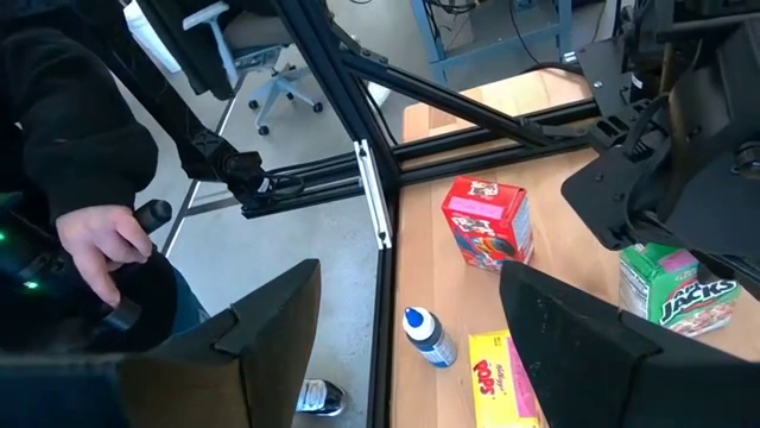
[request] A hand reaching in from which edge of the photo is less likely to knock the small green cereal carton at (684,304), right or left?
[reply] left
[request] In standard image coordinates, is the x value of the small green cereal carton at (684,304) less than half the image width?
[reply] no
